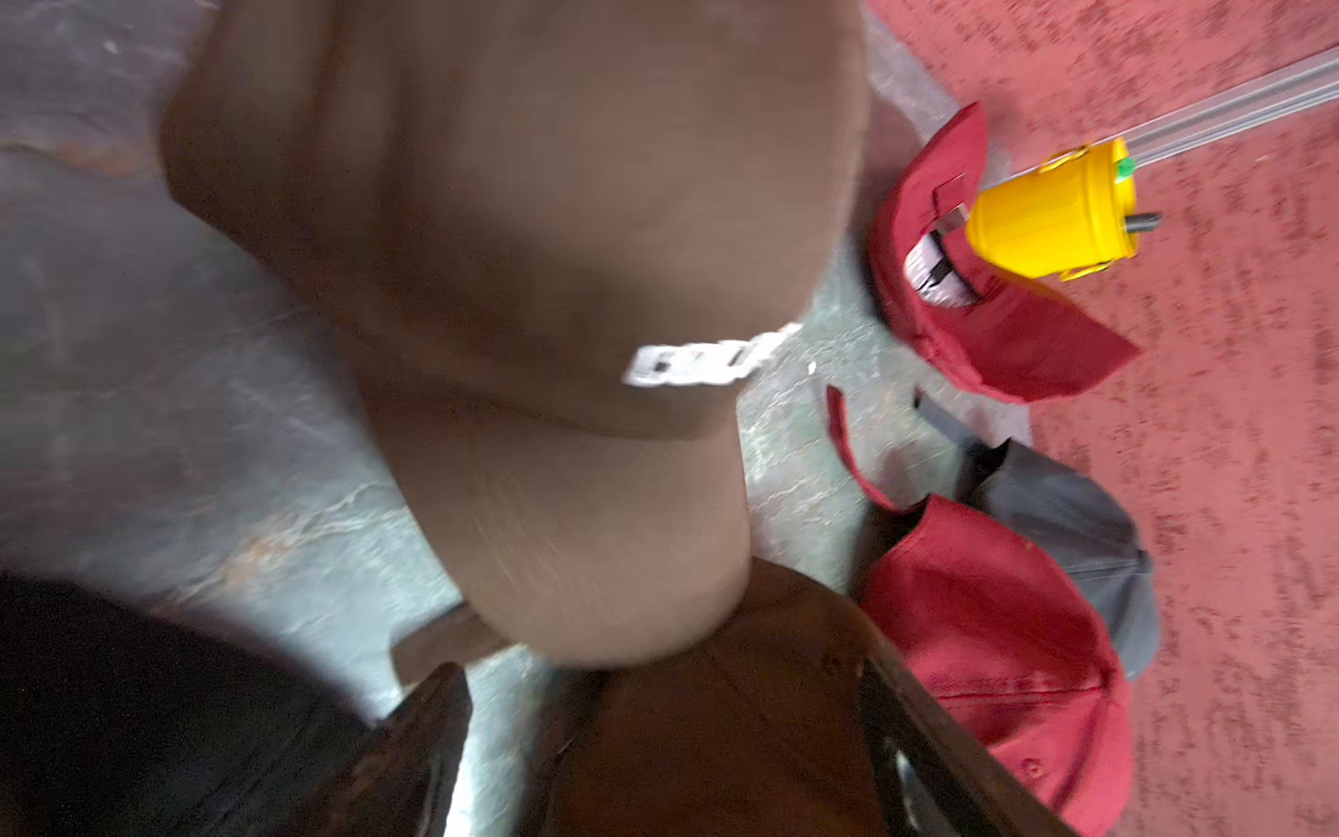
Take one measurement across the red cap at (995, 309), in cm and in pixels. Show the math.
Physical size ≈ 17.2 cm
Edges: (905, 171), (1052, 397)
Size in pixels = √((1052 − 905)² + (397 − 171)²) = 270 px
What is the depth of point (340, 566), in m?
0.14
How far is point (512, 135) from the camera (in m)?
0.08
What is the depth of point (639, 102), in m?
0.08
